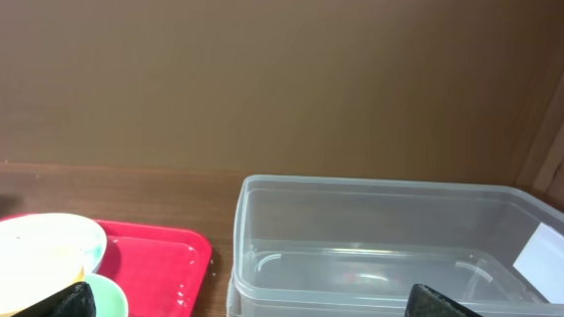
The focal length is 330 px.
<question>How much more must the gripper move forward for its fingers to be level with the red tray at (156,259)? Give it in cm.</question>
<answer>Roughly 24 centimetres</answer>
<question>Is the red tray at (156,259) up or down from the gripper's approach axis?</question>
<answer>Down</answer>
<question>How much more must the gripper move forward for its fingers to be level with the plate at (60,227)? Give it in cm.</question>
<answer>Roughly 29 centimetres</answer>
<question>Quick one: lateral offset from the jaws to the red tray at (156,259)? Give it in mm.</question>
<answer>114 millimetres left</answer>
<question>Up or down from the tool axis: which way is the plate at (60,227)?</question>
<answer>Down</answer>
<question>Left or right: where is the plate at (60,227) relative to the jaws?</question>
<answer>Left</answer>
